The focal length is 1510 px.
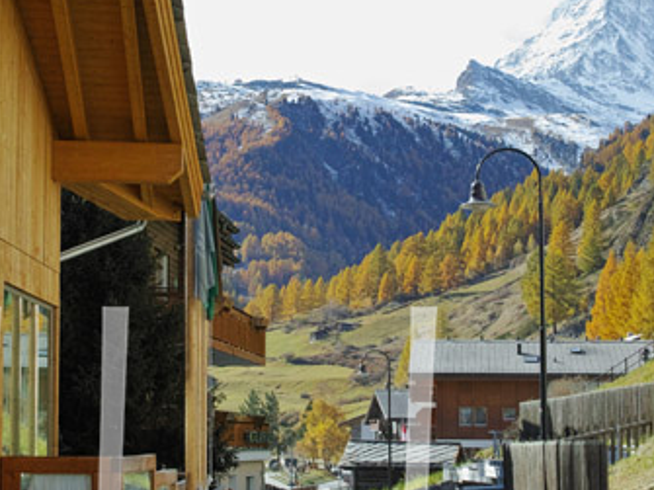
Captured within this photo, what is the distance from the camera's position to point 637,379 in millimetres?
54364

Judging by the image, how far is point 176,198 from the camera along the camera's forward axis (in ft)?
65.9

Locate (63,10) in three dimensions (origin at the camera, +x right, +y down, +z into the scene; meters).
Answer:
(-2.57, -2.30, 15.17)

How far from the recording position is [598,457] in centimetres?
2175

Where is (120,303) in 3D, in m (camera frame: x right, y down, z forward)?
(-3.67, 1.05, 27.39)

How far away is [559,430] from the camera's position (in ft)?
140

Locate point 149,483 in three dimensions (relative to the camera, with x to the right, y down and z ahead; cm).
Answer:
(-186, 250, 1604)

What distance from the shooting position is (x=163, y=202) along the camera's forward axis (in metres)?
20.0

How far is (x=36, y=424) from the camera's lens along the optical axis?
53.3 feet

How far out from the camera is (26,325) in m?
16.1

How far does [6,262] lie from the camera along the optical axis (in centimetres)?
1501

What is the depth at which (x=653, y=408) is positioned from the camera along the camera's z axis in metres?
37.3
